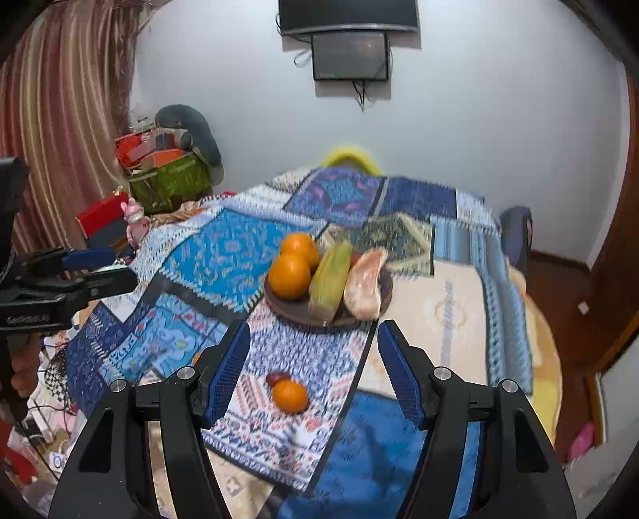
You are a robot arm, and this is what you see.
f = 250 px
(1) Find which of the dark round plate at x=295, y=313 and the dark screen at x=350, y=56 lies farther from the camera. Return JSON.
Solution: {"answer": "dark screen"}
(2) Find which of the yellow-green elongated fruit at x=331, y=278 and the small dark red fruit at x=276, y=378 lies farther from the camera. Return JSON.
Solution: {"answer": "yellow-green elongated fruit"}
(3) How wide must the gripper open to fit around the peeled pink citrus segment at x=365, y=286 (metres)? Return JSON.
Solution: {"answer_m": 0.041}
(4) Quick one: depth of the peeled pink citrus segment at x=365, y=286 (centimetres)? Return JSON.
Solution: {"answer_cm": 30.4}
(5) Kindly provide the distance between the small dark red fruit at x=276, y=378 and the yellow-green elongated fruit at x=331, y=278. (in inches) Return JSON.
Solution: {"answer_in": 5.3}
